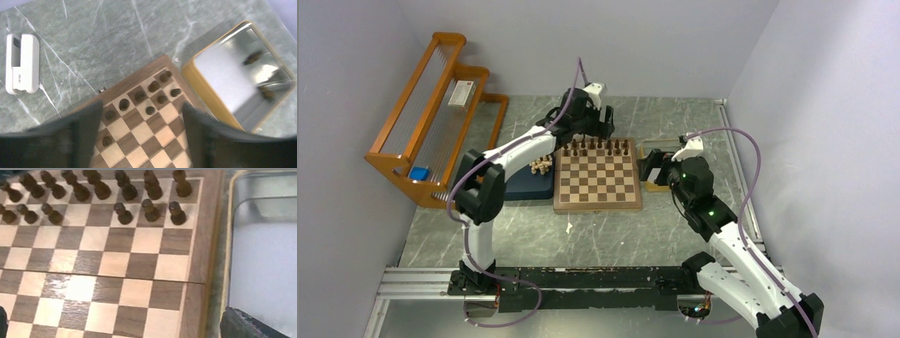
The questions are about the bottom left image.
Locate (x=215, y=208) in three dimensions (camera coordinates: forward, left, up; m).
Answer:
(0.383, -0.067, 0.046)

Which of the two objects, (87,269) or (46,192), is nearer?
(87,269)

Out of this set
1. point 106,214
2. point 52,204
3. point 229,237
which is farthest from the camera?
point 52,204

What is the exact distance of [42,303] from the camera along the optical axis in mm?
390

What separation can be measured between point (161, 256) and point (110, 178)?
125 mm

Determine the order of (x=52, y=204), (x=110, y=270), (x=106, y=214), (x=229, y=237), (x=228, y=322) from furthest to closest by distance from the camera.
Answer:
(x=52, y=204) > (x=106, y=214) > (x=110, y=270) > (x=229, y=237) > (x=228, y=322)

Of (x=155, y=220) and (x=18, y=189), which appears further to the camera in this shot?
(x=18, y=189)

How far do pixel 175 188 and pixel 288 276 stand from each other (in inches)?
5.76

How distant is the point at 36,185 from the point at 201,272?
0.762ft

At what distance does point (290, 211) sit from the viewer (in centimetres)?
38.4

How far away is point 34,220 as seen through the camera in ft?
1.451

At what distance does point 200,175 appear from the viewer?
405 millimetres

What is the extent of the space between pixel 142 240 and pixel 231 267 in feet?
0.306

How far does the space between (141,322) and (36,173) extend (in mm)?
254

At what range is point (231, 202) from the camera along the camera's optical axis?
1.151ft

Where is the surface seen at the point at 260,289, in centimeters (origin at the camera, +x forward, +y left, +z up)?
(35.7, -10.5, -3.4)

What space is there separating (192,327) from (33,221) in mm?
233

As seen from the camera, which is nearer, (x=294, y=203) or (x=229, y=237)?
(x=229, y=237)

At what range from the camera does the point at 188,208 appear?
1.286 feet

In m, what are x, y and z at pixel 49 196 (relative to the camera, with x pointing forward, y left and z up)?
(0.456, 0.123, 0.071)

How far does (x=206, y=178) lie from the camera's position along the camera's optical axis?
1.319ft

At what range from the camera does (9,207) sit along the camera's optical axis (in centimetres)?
46.5

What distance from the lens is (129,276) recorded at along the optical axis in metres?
0.375
